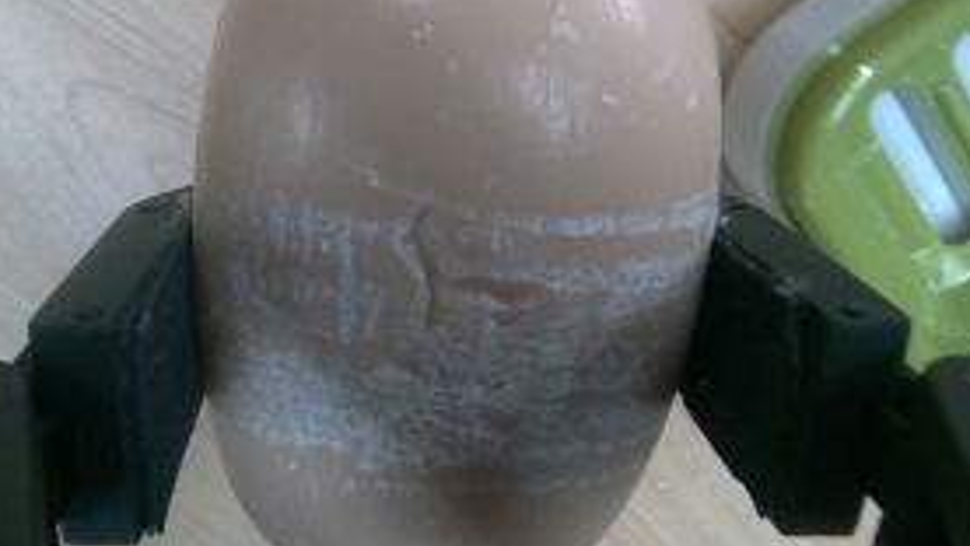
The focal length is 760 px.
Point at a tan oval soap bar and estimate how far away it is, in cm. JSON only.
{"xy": [456, 208], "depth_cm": 6.9}
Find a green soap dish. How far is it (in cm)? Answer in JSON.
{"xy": [929, 110], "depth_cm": 14.9}
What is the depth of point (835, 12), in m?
0.128
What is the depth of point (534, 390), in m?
0.077
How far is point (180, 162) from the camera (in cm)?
15.8
